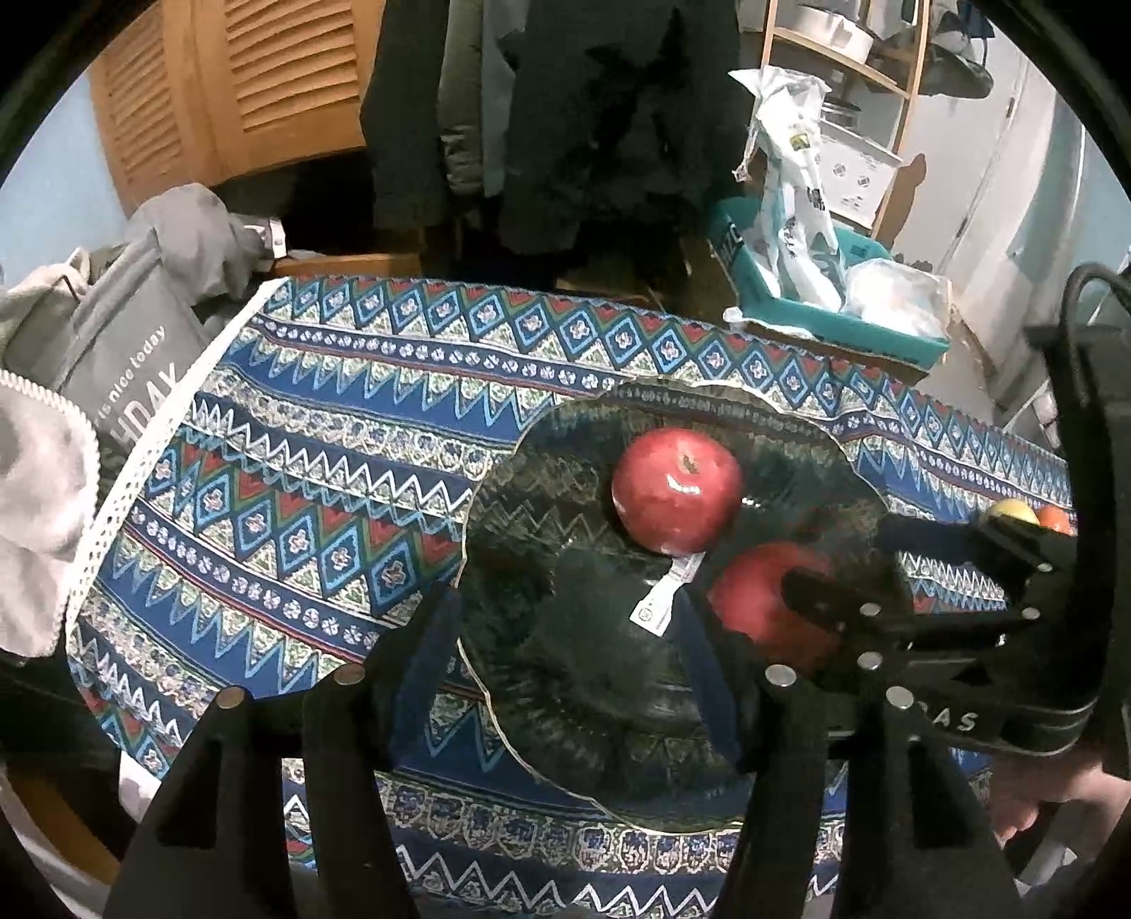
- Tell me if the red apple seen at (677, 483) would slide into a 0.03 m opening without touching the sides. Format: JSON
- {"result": false}
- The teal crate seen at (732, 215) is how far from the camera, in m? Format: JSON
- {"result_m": 0.499}
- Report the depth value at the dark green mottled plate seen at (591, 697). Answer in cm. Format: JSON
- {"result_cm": 19.8}
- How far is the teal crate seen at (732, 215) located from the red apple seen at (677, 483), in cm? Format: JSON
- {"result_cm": 50.9}
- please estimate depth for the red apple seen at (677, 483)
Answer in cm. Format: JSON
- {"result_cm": 20.7}
